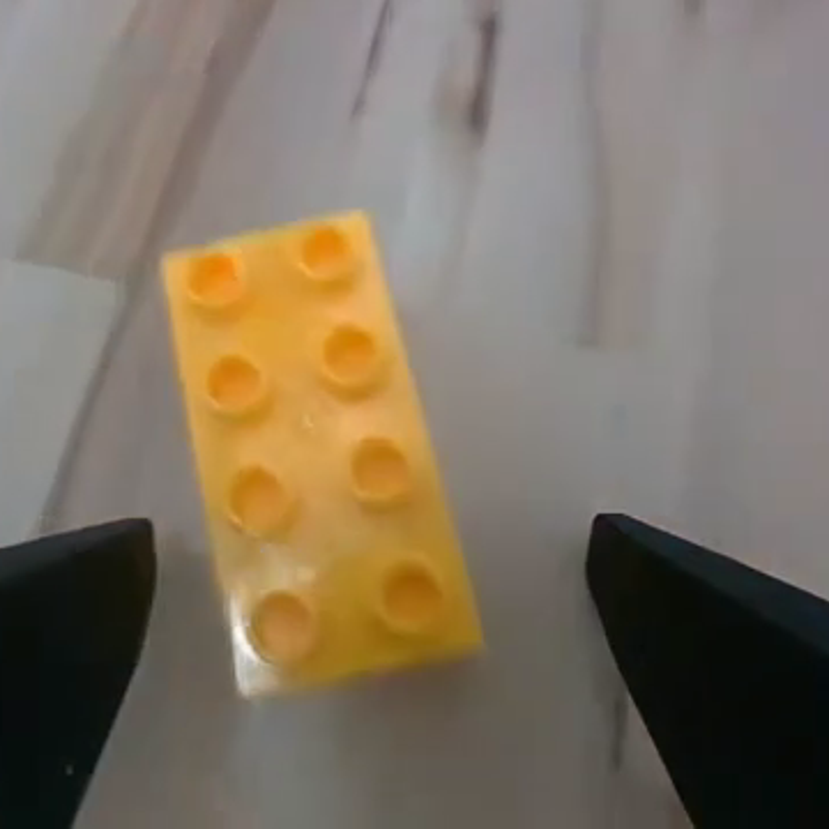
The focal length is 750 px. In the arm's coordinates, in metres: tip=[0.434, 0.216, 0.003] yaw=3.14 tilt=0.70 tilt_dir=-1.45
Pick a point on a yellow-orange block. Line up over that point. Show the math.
Yellow-orange block: pixel (316, 450)
Spot straight below the gripper: (374, 551)
Offset right in the image ≈ -0.006 m
Offset up in the image ≈ 0.011 m
Image right, in the arm's axes = (cos(yaw), sin(yaw)) = (cos(3.14), sin(3.14)) = (-1.000, 0.002)
Image up, in the arm's axes = (-sin(yaw), cos(yaw)) = (-0.002, -1.000)
Move = offset right × image right + offset up × image up = -0.006 × (-1.000, 0.002) + 0.011 × (-0.002, -1.000) = (0.006, -0.011) m
Target = tip + move = (0.434, 0.216) + (0.006, -0.011) = (0.440, 0.205) m
Length of the move = √(0.006² + (-0.011)²) = 0.013 m
Lined up to begin with (within 0.02 m)? 0.013 < 0.02, so yes
